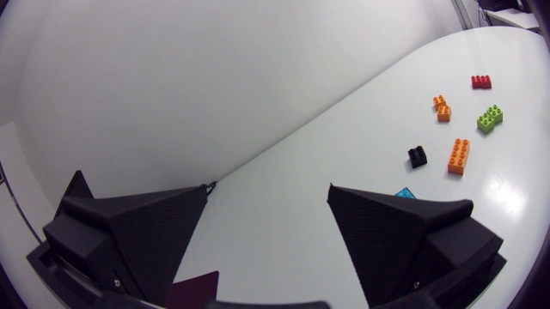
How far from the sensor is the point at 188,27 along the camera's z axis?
2.140ft

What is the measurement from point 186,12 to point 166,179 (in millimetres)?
787

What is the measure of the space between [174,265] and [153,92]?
2.776ft

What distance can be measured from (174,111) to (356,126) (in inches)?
27.83

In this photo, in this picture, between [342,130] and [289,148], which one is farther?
[289,148]

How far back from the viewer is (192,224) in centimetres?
8.6

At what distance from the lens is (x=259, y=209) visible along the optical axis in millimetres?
489

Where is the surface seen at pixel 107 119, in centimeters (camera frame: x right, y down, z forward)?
(-81.0, -10.3, 75.5)

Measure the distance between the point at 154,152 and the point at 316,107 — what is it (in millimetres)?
775

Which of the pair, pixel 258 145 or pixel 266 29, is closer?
pixel 266 29

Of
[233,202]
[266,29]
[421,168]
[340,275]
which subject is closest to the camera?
[340,275]

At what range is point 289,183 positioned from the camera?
1.686 feet

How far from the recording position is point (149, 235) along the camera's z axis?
0.056 metres

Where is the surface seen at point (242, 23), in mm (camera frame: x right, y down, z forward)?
(-90, -455, 666)

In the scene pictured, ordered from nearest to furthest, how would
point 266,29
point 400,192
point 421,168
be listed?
point 400,192
point 421,168
point 266,29

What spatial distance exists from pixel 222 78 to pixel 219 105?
0.110 meters

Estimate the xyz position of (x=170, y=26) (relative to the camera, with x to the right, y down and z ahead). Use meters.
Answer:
(-0.395, -0.472, 0.641)

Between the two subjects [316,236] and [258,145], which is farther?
[258,145]

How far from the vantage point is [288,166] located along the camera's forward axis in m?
0.599

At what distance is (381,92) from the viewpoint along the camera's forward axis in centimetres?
59.0

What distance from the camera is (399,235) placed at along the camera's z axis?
0.160 feet

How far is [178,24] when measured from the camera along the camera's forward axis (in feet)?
2.108

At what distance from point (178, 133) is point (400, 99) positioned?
33.78 inches
